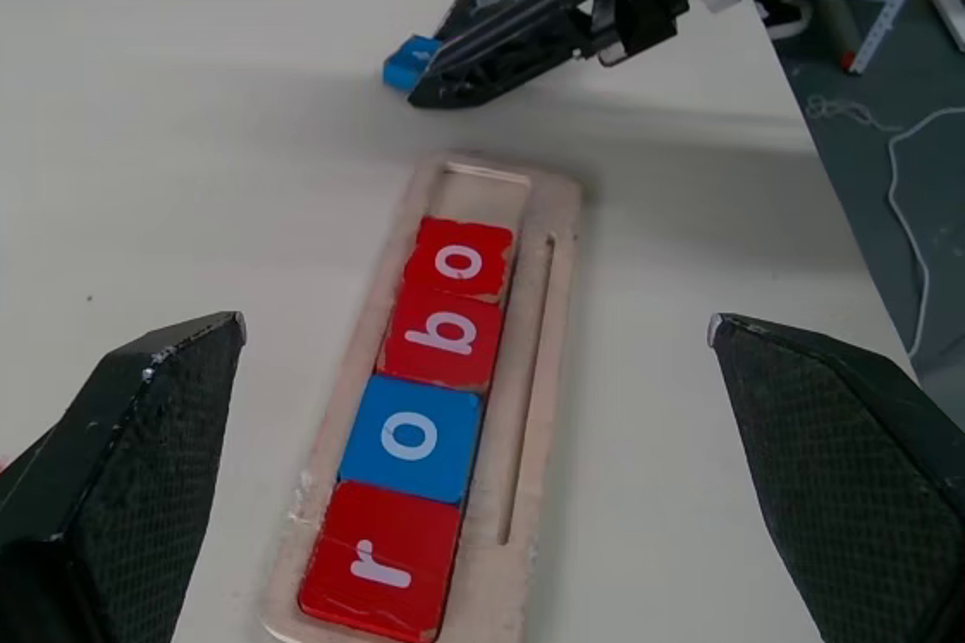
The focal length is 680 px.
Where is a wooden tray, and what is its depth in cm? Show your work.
Position in the image: (539, 440)
Opposite edges: (334, 388), (552, 445)
Size in the image = √((552 - 334)² + (445 - 388)²) = 225 px
True size ≈ 6.0 cm
Depth = focal length × true size / size in the image = 680 × 6.0 / 225 = 18.1 cm
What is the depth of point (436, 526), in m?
0.16
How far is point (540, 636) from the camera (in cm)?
15.2
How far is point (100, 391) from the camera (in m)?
0.07
